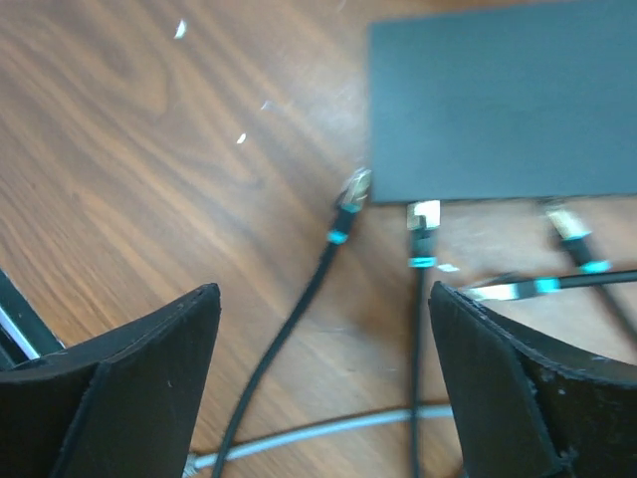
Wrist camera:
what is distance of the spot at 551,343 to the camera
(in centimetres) 9.2 cm
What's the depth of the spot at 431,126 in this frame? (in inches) 8.1 in
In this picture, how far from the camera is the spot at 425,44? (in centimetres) 20.6 cm
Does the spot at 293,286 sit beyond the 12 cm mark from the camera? yes
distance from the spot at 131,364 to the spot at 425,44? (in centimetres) 20.3 cm
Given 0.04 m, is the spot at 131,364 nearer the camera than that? no
